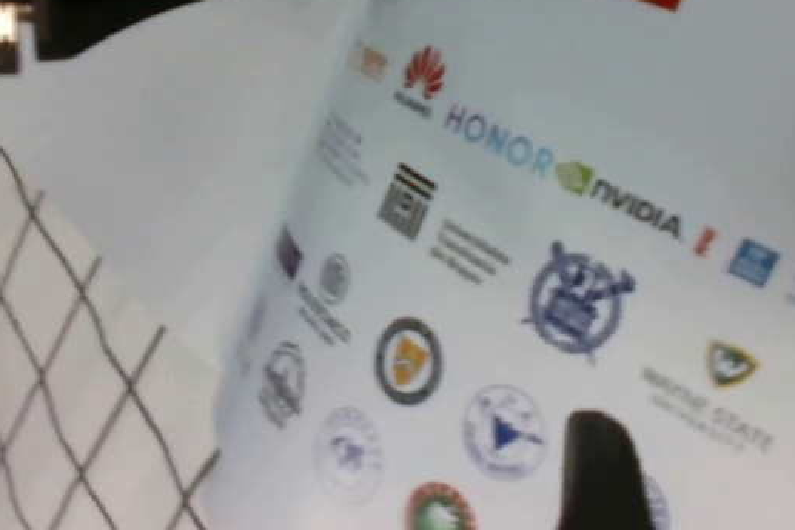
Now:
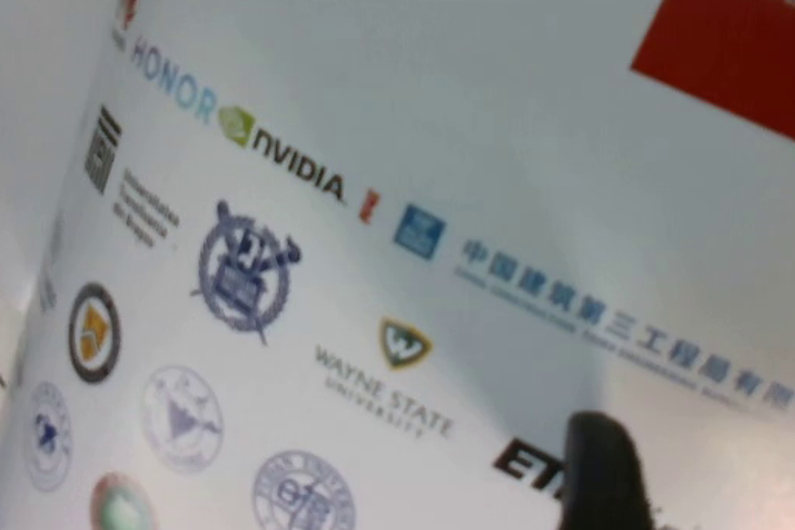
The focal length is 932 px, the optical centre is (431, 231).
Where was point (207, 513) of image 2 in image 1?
[522, 528]
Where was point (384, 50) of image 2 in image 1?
[715, 84]
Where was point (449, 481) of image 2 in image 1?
[782, 490]
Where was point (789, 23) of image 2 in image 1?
out of view
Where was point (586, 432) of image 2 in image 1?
on the gripper
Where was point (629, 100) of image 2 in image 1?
out of view
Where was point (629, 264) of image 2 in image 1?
out of view
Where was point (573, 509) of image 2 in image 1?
on the gripper
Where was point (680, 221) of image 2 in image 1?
out of view
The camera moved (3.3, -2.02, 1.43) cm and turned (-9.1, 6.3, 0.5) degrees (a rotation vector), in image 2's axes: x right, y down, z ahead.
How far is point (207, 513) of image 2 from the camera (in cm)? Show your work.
Match in image 1: (522, 528)
Lens distortion: small
Without the rotation = (522, 528) rotated by (9.1, -6.3, -0.5) degrees = (419, 370)
Shift in x = 419 - 207 = 212 px
Pixels from centre = 419 - 431 = -12 px
Depth = (focal length × move right - pixels from centre × move ahead) / shift = (932 × 3.3 - (-12) × 1.43) / 212 = (3075.6 - (-17.16)) / 212 = 3092.76 / 212 = 14.6 cm
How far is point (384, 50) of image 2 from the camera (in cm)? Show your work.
Match in image 1: (715, 84)
Lens distortion: small
Without the rotation = (715, 84) rotated by (9.1, -6.3, -0.5) degrees = (613, -69)
Shift in x = 613 - 384 = 229 px
Pixels from centre = 613 - 431 = 182 px
Depth = (focal length × move right - pixels from centre × move ahead) / shift = (932 × 3.3 - 182 × 1.43) / 229 = (3075.6 - 260.26) / 229 = 2815.34 / 229 = 12.3 cm
